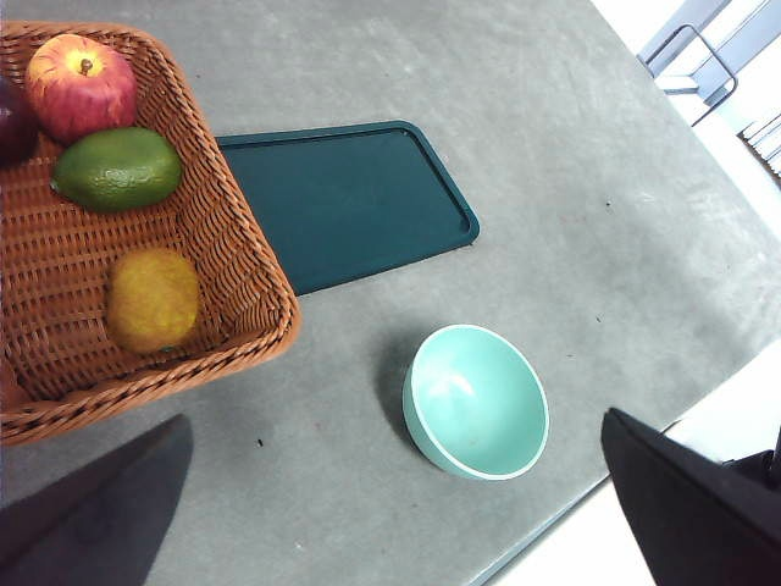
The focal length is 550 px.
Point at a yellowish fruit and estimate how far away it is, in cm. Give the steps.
Pixel: (153, 299)
Opposite edges: (154, 248), (154, 352)
Size in pixels = 352 - 248 = 104 px
Actual size ~ 6.8 cm
Depth = focal length * actual size / size in pixels = 550 * 6.8 / 104 = 36.0 cm
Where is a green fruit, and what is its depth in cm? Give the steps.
Pixel: (117, 167)
Opposite edges: (115, 128), (115, 211)
Size in pixels = 211 - 128 = 83 px
Actual size ~ 5.6 cm
Depth = focal length * actual size / size in pixels = 550 * 5.6 / 83 = 37.1 cm
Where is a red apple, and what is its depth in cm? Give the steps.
Pixel: (81, 84)
Opposite edges: (65, 34), (94, 132)
Size in pixels = sqrt((94 - 65)**2 + (132 - 34)**2) = 102 px
Actual size ~ 6.8 cm
Depth = focal length * actual size / size in pixels = 550 * 6.8 / 102 = 36.7 cm
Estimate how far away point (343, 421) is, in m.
0.416
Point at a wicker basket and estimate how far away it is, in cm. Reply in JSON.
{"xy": [238, 263], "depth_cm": 39.1}
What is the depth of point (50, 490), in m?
0.089
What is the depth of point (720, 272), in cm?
76.8
